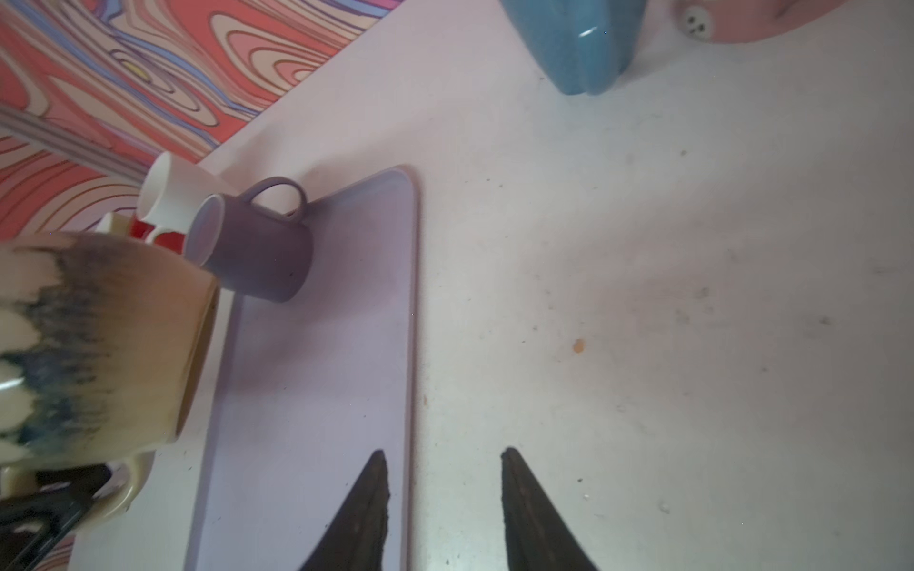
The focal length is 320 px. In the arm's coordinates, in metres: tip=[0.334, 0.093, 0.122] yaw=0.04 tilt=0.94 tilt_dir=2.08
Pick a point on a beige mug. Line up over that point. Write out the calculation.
Beige mug: pixel (106, 304)
Spot straight below the gripper: (536, 434)
Offset right in the image ≈ -0.141 m
Offset up in the image ≈ 0.057 m
Image right, in the arm's axes = (cos(yaw), sin(yaw)) = (cos(0.04), sin(0.04)) = (0.999, 0.040)
Image up, in the arm's axes = (-sin(yaw), cos(yaw)) = (-0.040, 0.999)
Move = offset right · image right + offset up · image up = -0.141 · (0.999, 0.040) + 0.057 · (-0.040, 0.999) = (-0.143, 0.051) m
Target = tip + move = (0.334, 0.093) + (-0.143, 0.051) = (0.191, 0.144) m
Length of the move = √((-0.143)² + 0.051²) = 0.152 m
Lined up to begin with (within 0.02 m)? 0.152 ≥ 0.02, so no
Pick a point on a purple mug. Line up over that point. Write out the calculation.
Purple mug: pixel (252, 244)
Spot straight below the gripper: (536, 434)
Offset right in the image ≈ -0.225 m
Offset up in the image ≈ 0.146 m
Image right, in the arm's axes = (cos(yaw), sin(yaw)) = (cos(0.04), sin(0.04)) = (0.999, 0.040)
Image up, in the arm's axes = (-sin(yaw), cos(yaw)) = (-0.040, 0.999)
Move = offset right · image right + offset up · image up = -0.225 · (0.999, 0.040) + 0.146 · (-0.040, 0.999) = (-0.231, 0.137) m
Target = tip + move = (0.334, 0.093) + (-0.231, 0.137) = (0.103, 0.230) m
Length of the move = √((-0.231)² + 0.137²) = 0.269 m
Lined up to begin with (within 0.02 m)? 0.269 ≥ 0.02, so no
